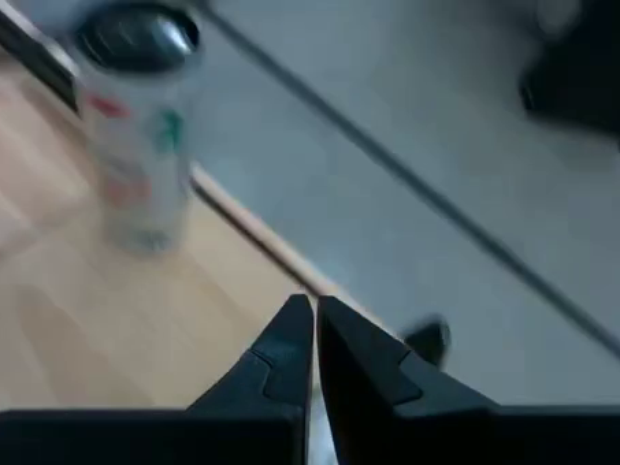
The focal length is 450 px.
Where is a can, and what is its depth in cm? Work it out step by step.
Location: (136, 40)
Opposite edges: (84, 122), (188, 130)
Apparent size = √((188 − 84)² + (130 − 122)²) = 104 px
Real size ≈ 4.7 cm
Depth = focal length × real size / apparent size = 450 × 4.7 / 104 = 20.3 cm
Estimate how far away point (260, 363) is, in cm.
7.0
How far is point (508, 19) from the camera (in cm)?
234.6
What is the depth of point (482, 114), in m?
1.93
